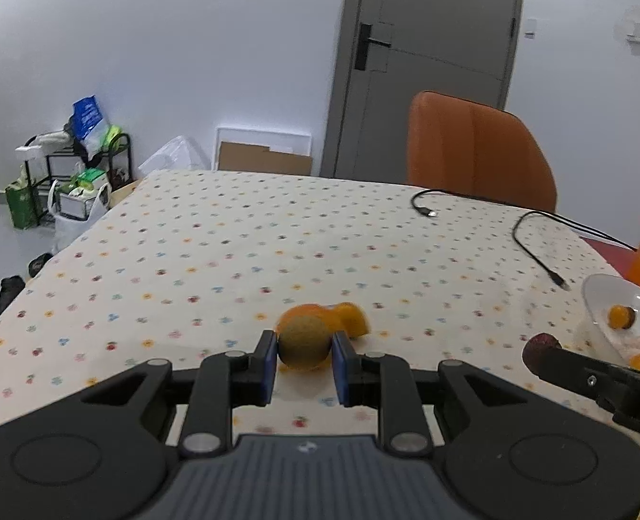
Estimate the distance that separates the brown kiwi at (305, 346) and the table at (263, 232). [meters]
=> 0.226 meters
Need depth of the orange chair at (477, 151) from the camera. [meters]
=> 0.686 meters
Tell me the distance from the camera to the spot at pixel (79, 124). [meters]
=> 1.274 meters
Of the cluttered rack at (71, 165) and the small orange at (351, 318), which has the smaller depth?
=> the small orange
